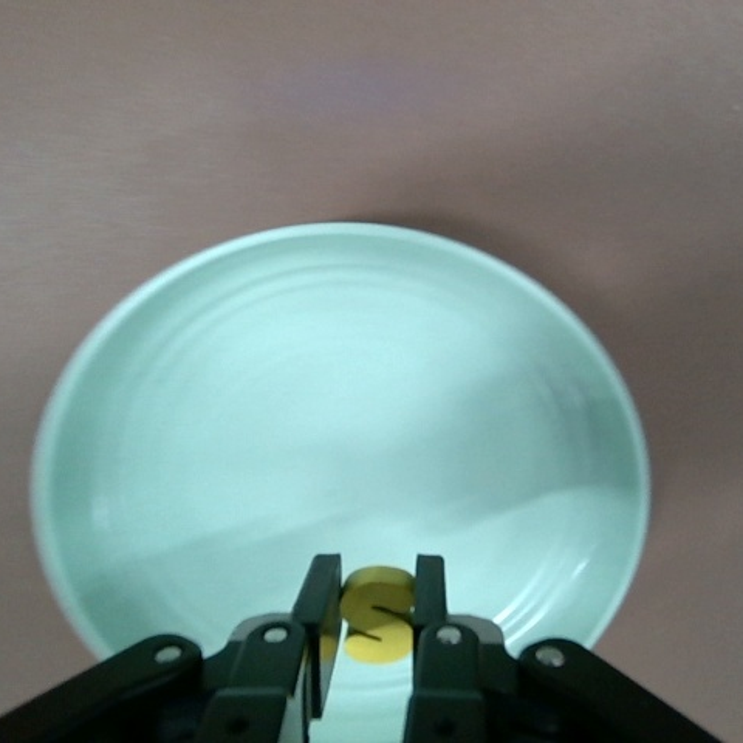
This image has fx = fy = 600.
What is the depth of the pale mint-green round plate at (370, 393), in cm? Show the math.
Physical size ≈ 18.9 cm
Edge pixels: (38, 441), (642, 434)
Size in the image = √((642 − 38)² + (441 − 434)²) = 604 px
Depth = focal length × physical size / size in the image = 600 × 18.9 / 604 = 18.8 cm
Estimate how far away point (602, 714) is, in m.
0.095
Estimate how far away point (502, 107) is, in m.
0.185
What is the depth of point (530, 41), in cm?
18.0
